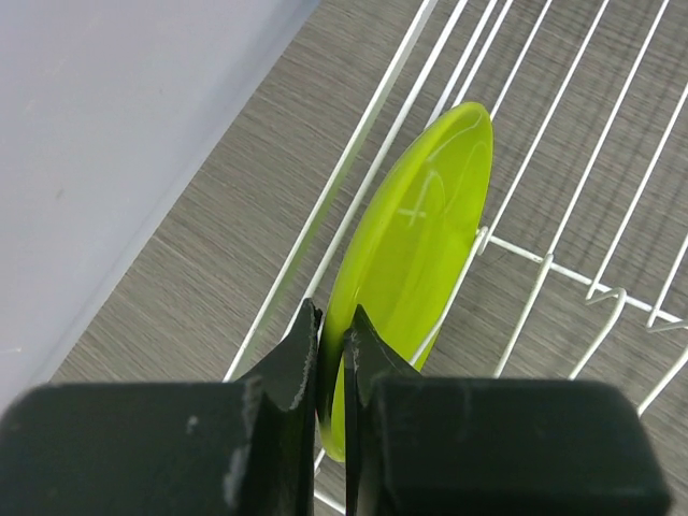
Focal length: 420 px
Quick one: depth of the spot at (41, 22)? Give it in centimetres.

18.5 cm from the camera.

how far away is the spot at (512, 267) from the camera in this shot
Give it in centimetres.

Its depth is about 24.8 cm.

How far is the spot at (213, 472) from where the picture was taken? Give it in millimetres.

The camera is 30 mm from the spot at (213, 472).

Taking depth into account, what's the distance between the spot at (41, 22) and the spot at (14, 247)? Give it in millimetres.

That's roughly 123 mm.

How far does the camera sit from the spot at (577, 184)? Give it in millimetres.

About 248 mm.

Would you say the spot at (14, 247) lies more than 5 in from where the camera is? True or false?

True

